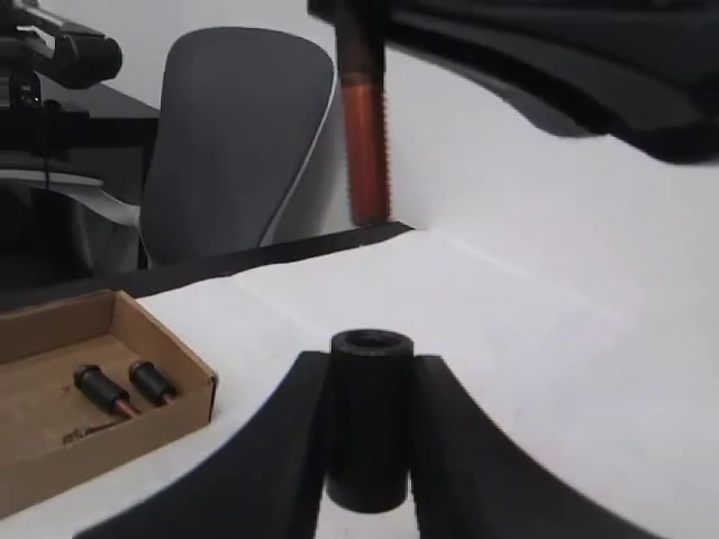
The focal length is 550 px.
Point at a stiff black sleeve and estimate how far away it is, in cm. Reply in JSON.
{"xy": [370, 427], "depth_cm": 10.7}
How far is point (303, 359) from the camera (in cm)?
11.1
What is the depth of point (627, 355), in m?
0.63
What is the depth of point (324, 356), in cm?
11.2
